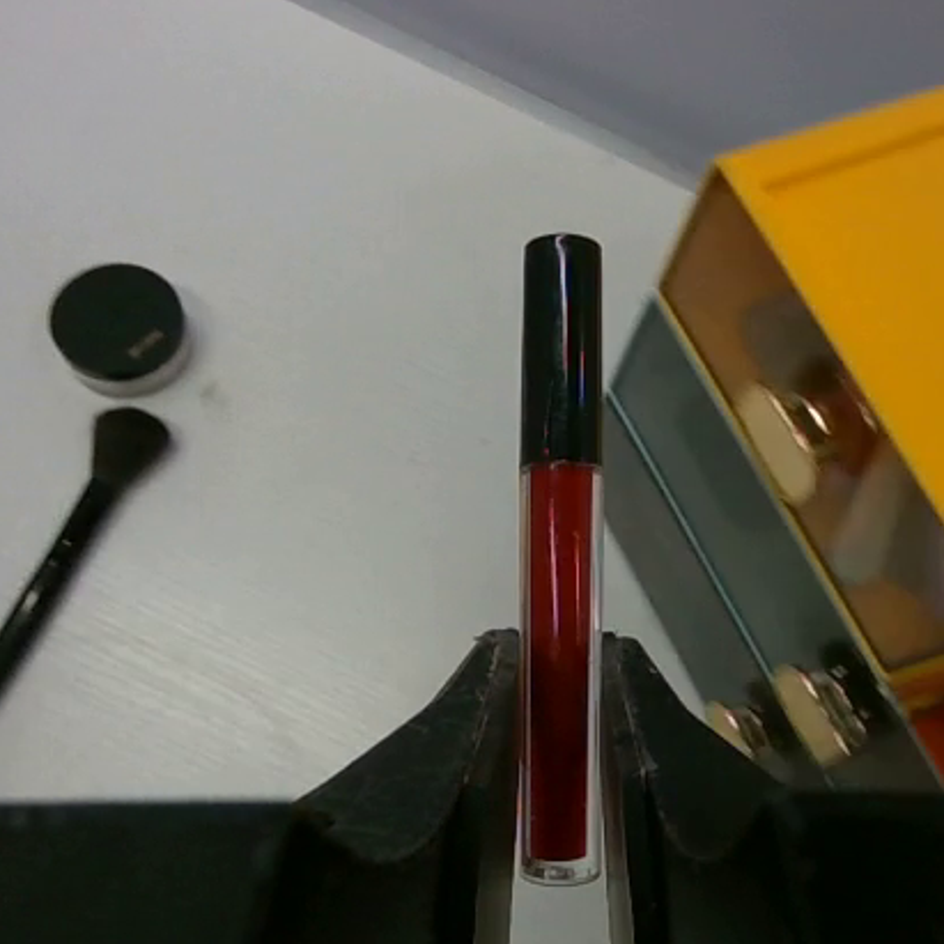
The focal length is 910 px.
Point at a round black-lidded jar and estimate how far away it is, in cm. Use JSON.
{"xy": [115, 320], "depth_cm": 43.8}
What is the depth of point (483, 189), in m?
0.534
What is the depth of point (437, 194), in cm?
52.7
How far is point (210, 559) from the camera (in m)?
0.435
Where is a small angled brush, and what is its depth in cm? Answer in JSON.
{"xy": [132, 439], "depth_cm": 43.3}
